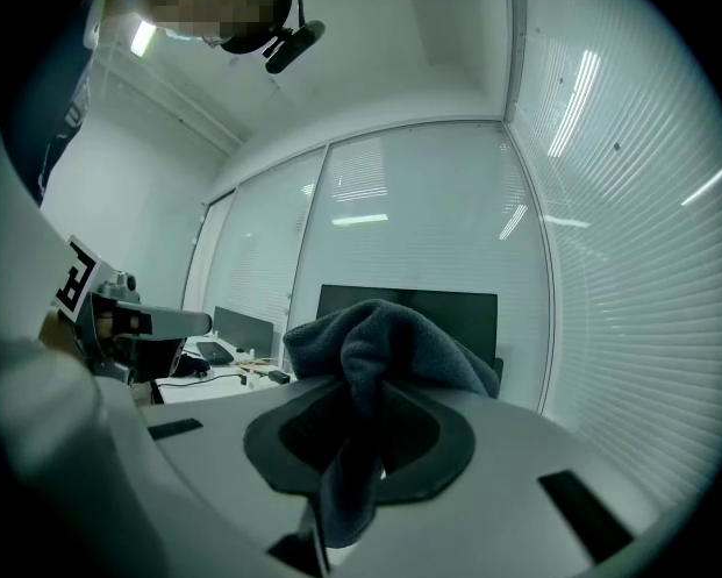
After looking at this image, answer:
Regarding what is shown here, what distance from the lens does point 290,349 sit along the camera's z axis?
4.34 inches

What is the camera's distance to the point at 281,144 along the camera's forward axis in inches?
57.15

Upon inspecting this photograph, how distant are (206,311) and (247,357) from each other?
967mm

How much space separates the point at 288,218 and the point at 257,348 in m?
0.91

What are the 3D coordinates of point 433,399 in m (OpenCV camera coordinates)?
(0.030, 0.047, 0.064)

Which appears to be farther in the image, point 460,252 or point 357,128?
point 357,128

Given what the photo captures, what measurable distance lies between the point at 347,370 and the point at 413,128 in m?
1.45

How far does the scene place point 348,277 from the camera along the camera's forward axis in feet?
2.87

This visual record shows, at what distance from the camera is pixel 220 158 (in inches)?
83.36

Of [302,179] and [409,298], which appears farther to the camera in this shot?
[302,179]

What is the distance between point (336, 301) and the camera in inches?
25.53

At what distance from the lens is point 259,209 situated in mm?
1345

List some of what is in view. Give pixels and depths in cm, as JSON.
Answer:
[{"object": "bunched dark blue cloth", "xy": [391, 340], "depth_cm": 9.2}]

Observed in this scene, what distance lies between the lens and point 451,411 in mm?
54

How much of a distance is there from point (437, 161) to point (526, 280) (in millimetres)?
771

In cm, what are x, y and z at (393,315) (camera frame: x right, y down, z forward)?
(1.7, 1.4, 9.1)

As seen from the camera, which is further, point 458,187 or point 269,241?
point 269,241

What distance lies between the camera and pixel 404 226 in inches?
31.94
